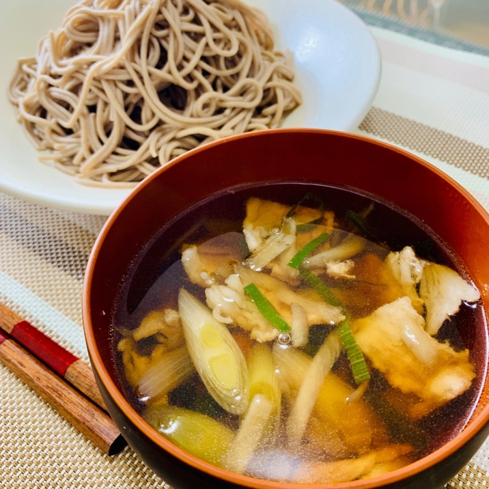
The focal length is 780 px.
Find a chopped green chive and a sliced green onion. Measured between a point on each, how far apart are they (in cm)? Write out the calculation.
Chopped green chive: at (342, 328), depth: about 22.0 cm
Sliced green onion: at (214, 354), depth: about 21.5 cm
Gap in the image plane: about 3.7 cm
Depth gap = 22.0 - 21.5 = 0.5 cm
Total distance = sqrt(gap in the image plane^2 + depth gap^2) = sqrt(3.7^2 + 0.5^2) = 3.7 cm
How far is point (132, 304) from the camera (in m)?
0.226
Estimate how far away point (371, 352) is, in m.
0.214
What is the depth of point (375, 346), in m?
0.215
